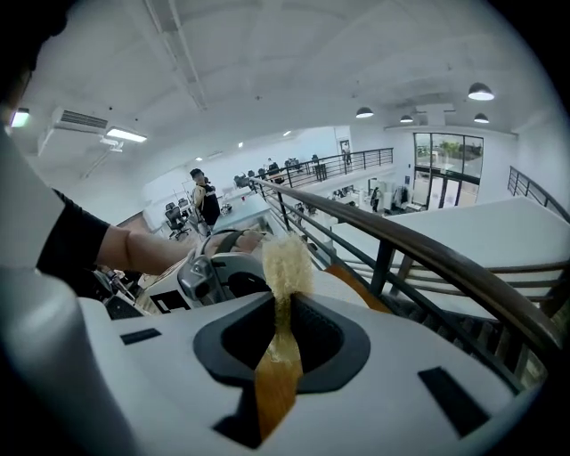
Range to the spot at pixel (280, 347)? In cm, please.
9.8

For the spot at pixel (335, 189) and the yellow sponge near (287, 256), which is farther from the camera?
spot at pixel (335, 189)

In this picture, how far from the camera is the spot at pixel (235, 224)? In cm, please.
173.3

